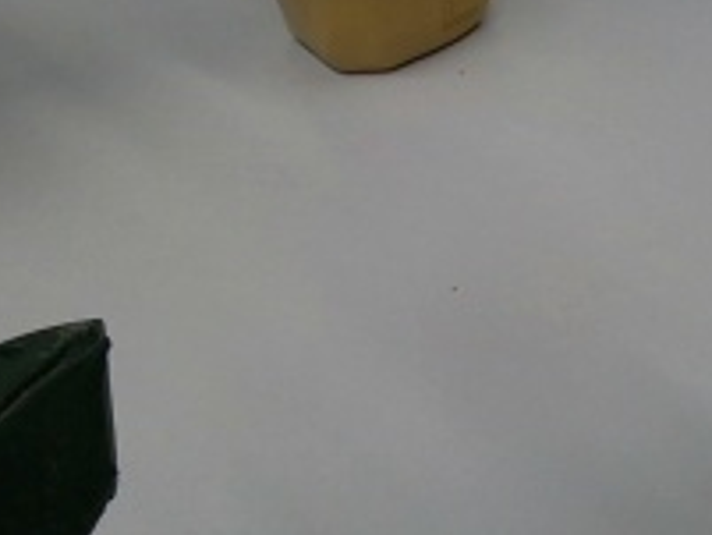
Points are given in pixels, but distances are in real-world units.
Prompt: Pixel (306, 189) to pixel (437, 472), how far? No need to be exact.
Response: 12 centimetres.

Prompt: Pixel (472, 395) to pixel (217, 104), how far? No need to be exact.
Response: 17 centimetres.

Prompt: Pixel (596, 529) to pixel (221, 341), how far? No need to be exact.
Response: 11 centimetres.

Prompt: How far does pixel (596, 529) lie from the point of view of this shot? No need to be exact.
Response: 16 centimetres.

Prompt: Is pixel (221, 341) nearer than 12 centimetres to the camera or not?
Response: No.

Prompt: Along the viewing direction, how far away is pixel (472, 395)? No need to be exact.
Response: 19 centimetres.

